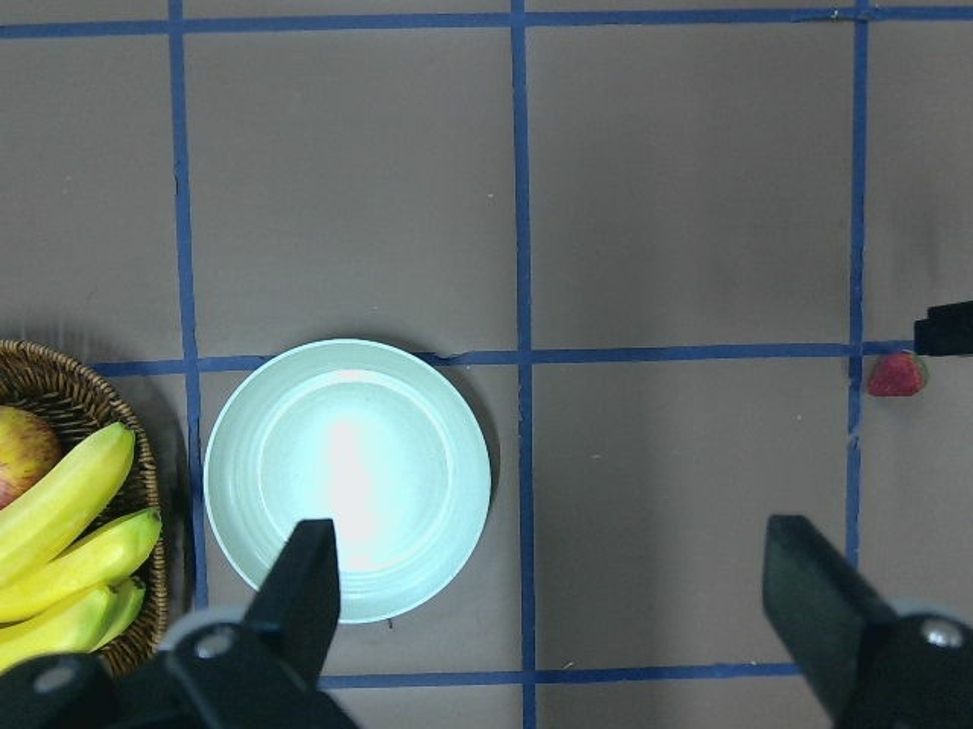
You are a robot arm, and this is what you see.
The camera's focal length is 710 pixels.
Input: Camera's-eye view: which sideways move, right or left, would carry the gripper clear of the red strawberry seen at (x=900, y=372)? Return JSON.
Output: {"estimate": "left"}
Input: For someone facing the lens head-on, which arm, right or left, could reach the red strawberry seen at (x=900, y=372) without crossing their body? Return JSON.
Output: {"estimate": "left"}
